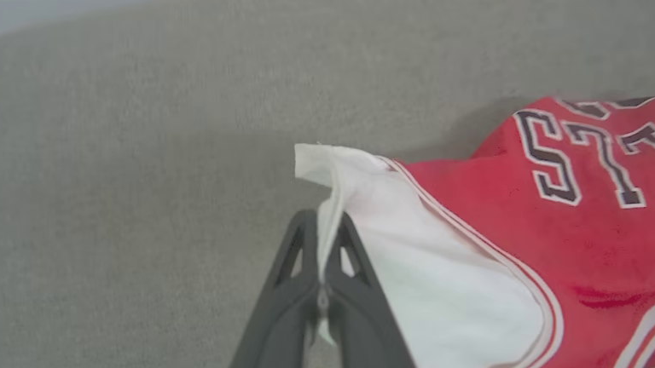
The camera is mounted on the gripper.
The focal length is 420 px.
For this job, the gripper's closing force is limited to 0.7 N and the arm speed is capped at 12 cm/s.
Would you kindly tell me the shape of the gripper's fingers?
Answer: Long and tapered, narrowing towards the tips
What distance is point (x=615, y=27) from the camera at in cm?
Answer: 32.1 centimetres.
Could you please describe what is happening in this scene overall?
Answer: A dark two-fingered gripper is over a plain greyish surface, with its tips at the edge of a piece of fabric. The fabric is red on one side of the view and white nearer the gripper, with striped trim and some lettering. It extends off the right and bottom of the view.
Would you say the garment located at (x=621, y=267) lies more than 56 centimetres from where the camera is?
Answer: No.
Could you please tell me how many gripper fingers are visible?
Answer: Two fingers
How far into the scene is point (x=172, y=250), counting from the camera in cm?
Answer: 26.4 centimetres.
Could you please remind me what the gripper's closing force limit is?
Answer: The gripper's closing force is limited to 0.7 N.
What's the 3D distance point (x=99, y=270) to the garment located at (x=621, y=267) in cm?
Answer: 30.6 centimetres.
